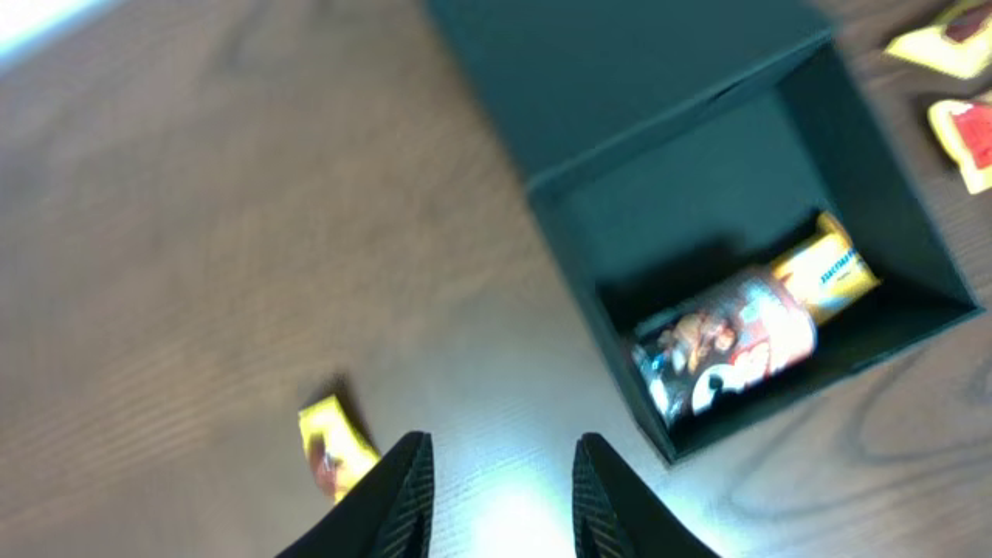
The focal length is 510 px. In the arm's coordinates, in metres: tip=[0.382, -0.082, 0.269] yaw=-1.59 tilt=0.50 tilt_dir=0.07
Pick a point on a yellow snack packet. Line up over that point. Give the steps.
Yellow snack packet: pixel (825, 273)
Going straight down, the gripper lands at: (517, 342)
Offset right in the picture ~ 0.206 m
Offset up in the picture ~ 0.050 m
Picture right, in the arm's axes = (cos(yaw), sin(yaw)) = (cos(-1.59), sin(-1.59)) = (-0.019, -1.000)
Picture up, in the arm's axes = (-sin(yaw), cos(yaw)) = (1.000, -0.019)
Move = offset right * picture right + offset up * picture up = 0.206 * (-0.019, -1.000) + 0.050 * (1.000, -0.019) = (0.046, -0.207) m
Goal = tip + move = (0.382, -0.082) + (0.046, -0.207) = (0.428, -0.289) m
Distance to move = sqrt(0.046**2 + (-0.207)**2) = 0.212 m
Lined up before the move (within 0.02 m)? 0.212 >= 0.02, so no
